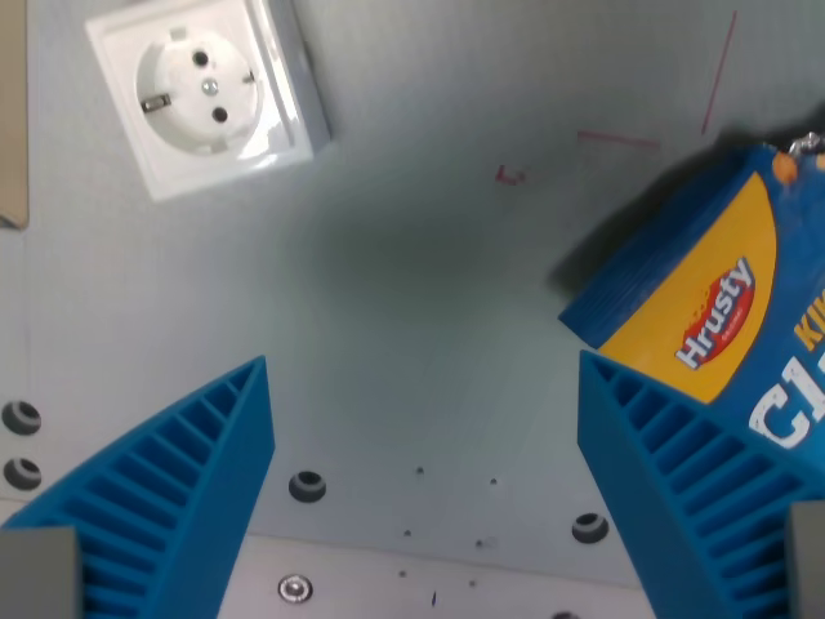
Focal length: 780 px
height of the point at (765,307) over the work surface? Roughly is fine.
3 cm

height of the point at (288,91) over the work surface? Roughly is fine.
4 cm

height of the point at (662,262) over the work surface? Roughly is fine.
3 cm

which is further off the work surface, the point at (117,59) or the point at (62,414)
The point at (117,59)

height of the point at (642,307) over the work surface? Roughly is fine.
3 cm

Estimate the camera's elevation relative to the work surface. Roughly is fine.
32 cm

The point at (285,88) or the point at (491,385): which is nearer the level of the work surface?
The point at (491,385)

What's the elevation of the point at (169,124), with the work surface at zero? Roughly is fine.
4 cm

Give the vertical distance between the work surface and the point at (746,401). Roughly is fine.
3 cm

